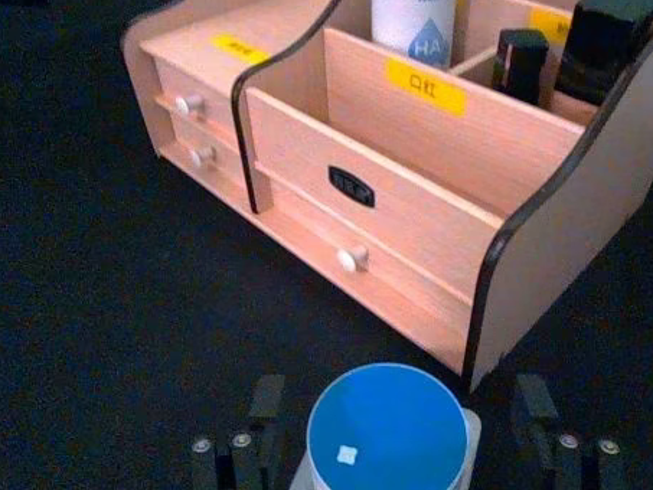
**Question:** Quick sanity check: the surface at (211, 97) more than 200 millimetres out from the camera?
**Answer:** yes

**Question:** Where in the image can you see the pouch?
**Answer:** I can't find the pouch in this picture.

